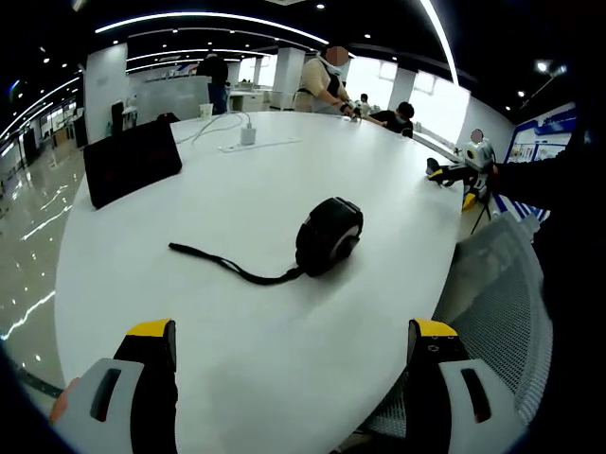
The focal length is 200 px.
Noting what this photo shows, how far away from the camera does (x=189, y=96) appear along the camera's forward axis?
845 mm

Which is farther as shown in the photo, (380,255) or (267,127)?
(267,127)

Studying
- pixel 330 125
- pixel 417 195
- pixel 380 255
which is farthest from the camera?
pixel 330 125

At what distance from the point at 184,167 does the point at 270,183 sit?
0.734 feet

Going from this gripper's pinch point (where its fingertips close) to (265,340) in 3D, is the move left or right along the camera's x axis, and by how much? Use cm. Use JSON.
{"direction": "left", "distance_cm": 3.6}

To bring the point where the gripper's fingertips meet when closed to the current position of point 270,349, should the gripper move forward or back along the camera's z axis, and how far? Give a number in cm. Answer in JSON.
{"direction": "forward", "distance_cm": 5.3}

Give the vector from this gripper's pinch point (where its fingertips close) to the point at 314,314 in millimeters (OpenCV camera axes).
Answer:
(14, 33, 90)

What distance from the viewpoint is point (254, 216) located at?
317mm

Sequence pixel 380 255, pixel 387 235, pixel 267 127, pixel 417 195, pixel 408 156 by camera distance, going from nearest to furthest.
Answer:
pixel 380 255
pixel 387 235
pixel 417 195
pixel 267 127
pixel 408 156

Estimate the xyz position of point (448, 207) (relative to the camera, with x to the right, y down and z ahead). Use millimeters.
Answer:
(475, -74, 505)

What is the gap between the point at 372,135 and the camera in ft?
3.527

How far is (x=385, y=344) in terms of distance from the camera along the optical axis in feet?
0.613

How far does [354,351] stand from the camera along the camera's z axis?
0.580ft

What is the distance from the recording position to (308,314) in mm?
204

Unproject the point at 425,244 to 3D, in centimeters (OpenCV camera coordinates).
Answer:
(25.0, 2.7, 33.9)

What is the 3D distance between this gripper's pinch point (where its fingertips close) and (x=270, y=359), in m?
0.083

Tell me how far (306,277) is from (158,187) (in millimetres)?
348

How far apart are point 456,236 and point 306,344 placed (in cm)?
44.8

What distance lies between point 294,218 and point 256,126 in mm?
651

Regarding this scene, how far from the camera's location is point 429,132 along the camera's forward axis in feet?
11.748

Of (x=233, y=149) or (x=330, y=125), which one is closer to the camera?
(x=233, y=149)

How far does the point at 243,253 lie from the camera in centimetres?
25.4

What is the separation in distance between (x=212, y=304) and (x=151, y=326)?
119 mm

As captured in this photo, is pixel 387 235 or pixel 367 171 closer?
pixel 387 235

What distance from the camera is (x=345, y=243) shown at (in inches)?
9.27

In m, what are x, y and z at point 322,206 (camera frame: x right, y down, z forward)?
(0.026, -0.026, 0.215)

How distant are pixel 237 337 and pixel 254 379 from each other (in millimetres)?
47
